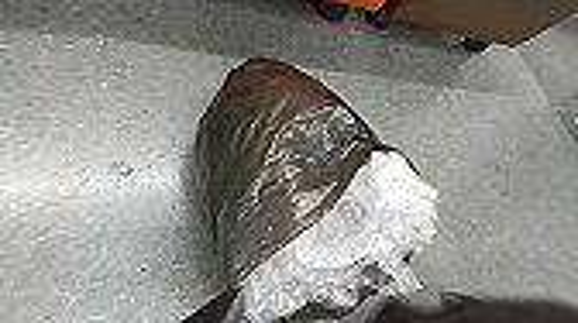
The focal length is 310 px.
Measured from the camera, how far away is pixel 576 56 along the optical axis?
1338mm

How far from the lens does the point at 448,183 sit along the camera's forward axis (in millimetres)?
834

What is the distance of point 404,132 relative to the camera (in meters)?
0.825

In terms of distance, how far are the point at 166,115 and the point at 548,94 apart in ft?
5.099

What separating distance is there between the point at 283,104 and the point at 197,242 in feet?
0.886

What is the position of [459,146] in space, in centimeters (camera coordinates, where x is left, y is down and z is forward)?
(-49.8, -4.6, 91.3)

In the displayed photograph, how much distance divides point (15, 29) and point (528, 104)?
1540 millimetres

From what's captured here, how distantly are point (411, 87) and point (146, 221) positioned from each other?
77.7 centimetres

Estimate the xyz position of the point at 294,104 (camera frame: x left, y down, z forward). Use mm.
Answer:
(-6, -68, 373)

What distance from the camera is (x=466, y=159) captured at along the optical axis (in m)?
0.905

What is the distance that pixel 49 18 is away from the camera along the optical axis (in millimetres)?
512

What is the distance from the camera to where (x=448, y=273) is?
2.375 ft

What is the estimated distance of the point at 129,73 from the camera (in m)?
0.538

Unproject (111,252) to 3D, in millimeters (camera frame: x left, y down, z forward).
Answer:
(251, 130, 443)

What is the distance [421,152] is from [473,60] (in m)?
0.565

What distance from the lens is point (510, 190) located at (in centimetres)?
95.4

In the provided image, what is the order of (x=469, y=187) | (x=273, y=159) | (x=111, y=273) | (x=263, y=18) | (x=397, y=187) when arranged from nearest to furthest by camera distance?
(x=397, y=187), (x=273, y=159), (x=111, y=273), (x=263, y=18), (x=469, y=187)

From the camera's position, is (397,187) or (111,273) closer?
(397,187)

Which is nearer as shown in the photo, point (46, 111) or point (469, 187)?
point (46, 111)

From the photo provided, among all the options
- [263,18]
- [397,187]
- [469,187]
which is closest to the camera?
[397,187]

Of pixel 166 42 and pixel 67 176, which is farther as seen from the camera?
pixel 166 42

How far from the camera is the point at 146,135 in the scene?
0.517 m

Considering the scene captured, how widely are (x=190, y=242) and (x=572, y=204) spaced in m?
1.307
